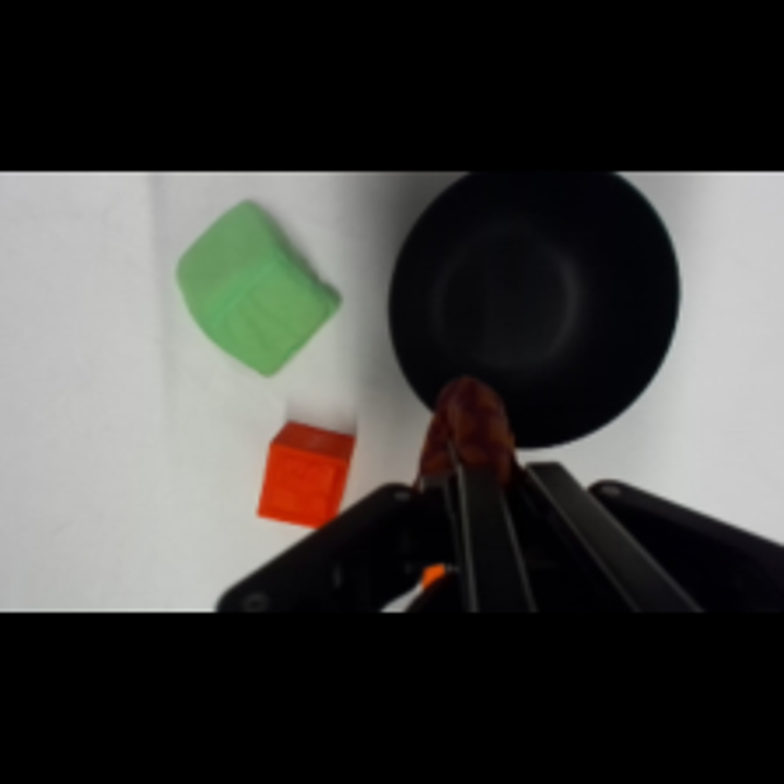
The real width of the soft-edged green block located at (257,288) is roughly 105mm.
The real width of the small red cube located at (309,474) is roughly 53mm.
Going straight from the soft-edged green block located at (257,288) to the small red cube located at (309,474) covers 130mm.
